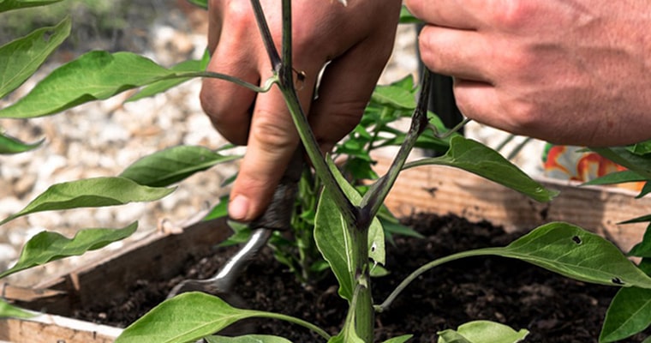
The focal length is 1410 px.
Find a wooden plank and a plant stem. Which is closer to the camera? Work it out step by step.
Wooden plank: at (128, 267), depth ≈ 161.8 cm
Plant stem: at (402, 154), depth ≈ 111.3 cm
Compare the depths: 111.3 < 161.8
Closer to the camera: plant stem
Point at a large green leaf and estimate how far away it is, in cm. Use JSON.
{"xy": [487, 167], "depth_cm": 111.3}
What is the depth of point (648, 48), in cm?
106.0
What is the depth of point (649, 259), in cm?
132.7
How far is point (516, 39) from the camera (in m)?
1.05
